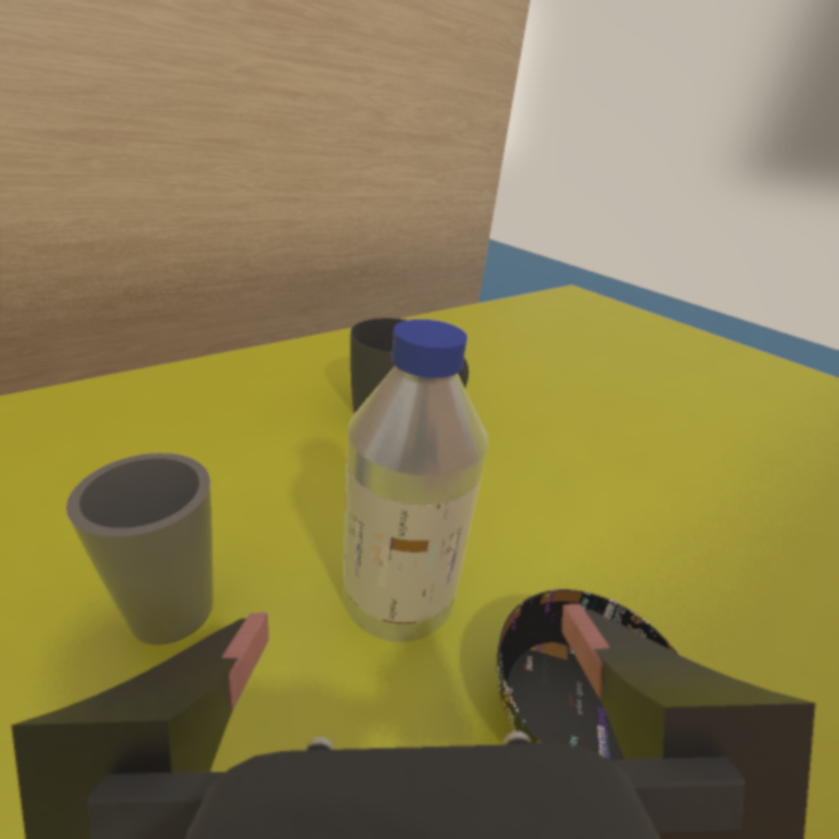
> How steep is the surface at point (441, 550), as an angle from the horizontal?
90°.
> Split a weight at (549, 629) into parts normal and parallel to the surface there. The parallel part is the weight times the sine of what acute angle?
68°.
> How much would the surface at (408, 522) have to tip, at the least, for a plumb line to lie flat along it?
0°.
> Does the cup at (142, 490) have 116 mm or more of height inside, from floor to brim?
Nope.
